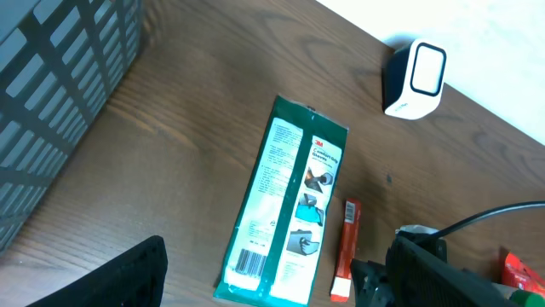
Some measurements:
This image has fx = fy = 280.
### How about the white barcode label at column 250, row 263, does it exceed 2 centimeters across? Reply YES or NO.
YES

